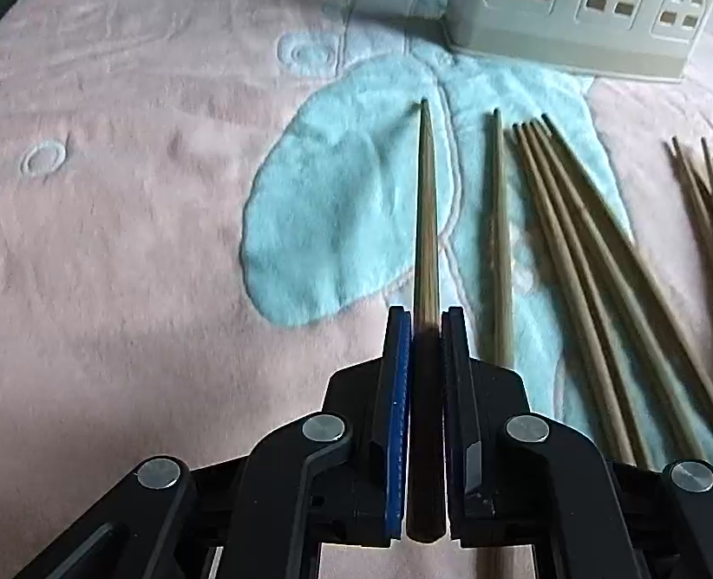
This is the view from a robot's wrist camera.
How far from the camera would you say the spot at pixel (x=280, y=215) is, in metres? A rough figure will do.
0.22 m
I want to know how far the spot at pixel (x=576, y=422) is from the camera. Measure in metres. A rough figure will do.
0.18 m
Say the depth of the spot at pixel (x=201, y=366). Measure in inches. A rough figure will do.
7 in
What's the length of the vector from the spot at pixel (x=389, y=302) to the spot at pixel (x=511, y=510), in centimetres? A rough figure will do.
14 cm
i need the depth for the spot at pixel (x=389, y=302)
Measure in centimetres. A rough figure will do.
21 cm
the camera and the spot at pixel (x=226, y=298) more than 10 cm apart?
yes
